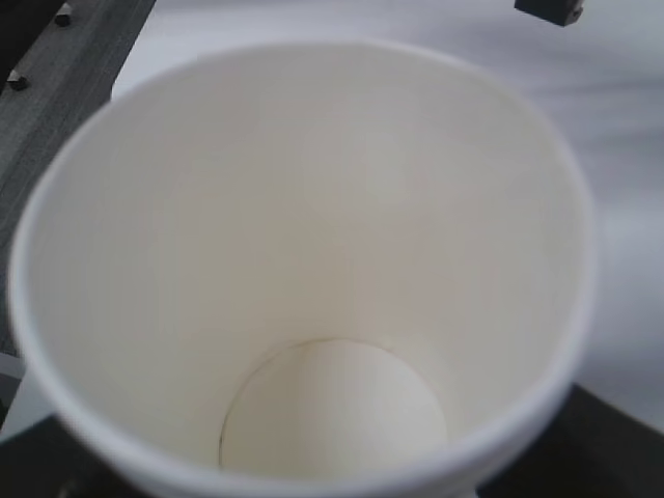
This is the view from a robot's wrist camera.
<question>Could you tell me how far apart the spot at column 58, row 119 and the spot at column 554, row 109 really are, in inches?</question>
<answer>58.3 in.</answer>
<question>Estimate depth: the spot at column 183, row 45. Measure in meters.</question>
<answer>0.374 m.</answer>
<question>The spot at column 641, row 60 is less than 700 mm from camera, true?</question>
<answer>Yes.</answer>
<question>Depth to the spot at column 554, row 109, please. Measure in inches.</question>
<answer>11.4 in.</answer>
